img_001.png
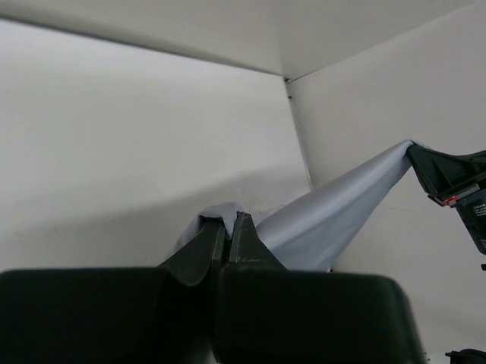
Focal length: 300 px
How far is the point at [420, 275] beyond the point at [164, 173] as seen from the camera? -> The point at [420, 275] is 27.0 cm farther back.
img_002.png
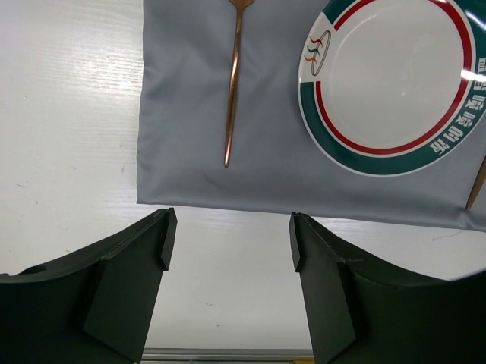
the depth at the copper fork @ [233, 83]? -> 29.6 cm, roughly.
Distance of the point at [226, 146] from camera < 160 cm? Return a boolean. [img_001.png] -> True
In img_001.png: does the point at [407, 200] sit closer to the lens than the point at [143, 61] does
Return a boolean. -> False
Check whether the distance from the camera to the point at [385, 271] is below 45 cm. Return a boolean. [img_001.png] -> False
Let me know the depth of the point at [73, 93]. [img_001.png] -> I'd estimate 48.2 cm.
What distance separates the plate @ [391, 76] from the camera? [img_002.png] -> About 29.9 cm from the camera.
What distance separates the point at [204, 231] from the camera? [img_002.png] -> Roughly 36.1 cm from the viewpoint.
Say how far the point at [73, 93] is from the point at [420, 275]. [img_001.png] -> My estimate is 96.4 cm.
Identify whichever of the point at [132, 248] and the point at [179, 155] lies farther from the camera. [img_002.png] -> It's the point at [179, 155].
